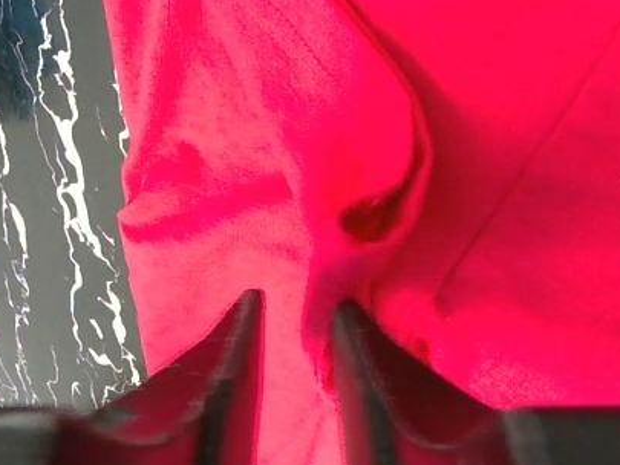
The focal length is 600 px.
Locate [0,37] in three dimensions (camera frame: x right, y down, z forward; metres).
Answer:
(-0.125, -0.079, 0.238)

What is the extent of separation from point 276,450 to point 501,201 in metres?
0.131

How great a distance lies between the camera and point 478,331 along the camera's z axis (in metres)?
0.148

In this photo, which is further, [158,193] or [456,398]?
[158,193]

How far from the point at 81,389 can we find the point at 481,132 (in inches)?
11.27

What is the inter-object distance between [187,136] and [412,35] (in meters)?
0.084

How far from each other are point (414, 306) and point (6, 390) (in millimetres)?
357

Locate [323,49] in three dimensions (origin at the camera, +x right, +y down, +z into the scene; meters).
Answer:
(0.003, -0.041, 0.134)

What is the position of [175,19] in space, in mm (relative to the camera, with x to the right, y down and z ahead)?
(-38, -59, 165)

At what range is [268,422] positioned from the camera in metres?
0.212

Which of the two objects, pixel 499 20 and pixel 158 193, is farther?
pixel 158 193

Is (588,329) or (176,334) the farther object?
(176,334)

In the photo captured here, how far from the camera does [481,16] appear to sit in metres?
0.118

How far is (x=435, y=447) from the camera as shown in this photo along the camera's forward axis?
4.3cm

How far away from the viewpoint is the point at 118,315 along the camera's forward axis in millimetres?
276

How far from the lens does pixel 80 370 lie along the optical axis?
12.78 inches

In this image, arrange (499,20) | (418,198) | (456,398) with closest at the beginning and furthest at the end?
1. (456,398)
2. (499,20)
3. (418,198)

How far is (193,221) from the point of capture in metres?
0.190

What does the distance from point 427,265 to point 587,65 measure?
5.8 cm

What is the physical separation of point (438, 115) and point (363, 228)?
32 mm

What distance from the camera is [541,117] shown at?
120 mm

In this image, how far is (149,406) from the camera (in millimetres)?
78

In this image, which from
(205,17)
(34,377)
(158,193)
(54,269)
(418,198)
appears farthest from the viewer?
(34,377)
